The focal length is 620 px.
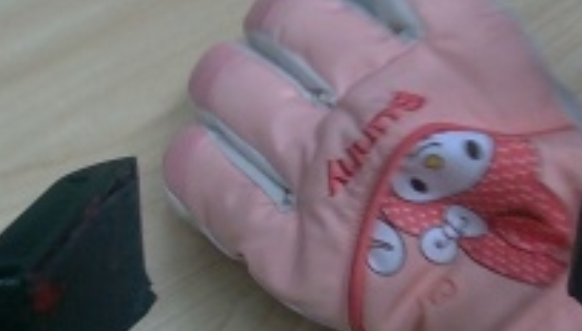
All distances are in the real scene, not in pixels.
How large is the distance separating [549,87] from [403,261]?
0.189ft

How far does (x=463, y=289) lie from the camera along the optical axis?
0.151 metres

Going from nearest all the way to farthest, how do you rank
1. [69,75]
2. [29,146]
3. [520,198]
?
[520,198] → [29,146] → [69,75]

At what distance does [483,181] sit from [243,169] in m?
0.068

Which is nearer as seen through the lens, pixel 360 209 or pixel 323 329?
pixel 360 209

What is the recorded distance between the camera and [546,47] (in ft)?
0.954

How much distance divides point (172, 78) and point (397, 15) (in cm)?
12.2

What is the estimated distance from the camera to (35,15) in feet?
0.917

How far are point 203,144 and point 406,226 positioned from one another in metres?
0.069

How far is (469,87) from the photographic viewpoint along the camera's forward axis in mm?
155

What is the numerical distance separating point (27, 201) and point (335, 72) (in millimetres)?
126

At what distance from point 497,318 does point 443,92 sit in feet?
0.185

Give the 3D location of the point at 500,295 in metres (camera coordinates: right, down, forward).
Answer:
(0.051, 0.031, 0.148)

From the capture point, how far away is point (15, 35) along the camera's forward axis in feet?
0.892

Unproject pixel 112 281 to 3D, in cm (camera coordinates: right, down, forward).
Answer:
(-2.5, 1.6, 8.7)

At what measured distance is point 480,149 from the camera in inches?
5.83

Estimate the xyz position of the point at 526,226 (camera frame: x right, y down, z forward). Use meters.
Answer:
(0.057, 0.015, 0.148)

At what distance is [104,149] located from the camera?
0.240 meters

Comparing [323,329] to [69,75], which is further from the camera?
[69,75]

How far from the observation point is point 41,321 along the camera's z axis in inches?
2.70

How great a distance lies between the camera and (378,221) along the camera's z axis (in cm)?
15.8

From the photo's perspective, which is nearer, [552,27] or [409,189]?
[409,189]

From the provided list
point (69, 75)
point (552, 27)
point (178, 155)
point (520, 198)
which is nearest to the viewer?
point (520, 198)
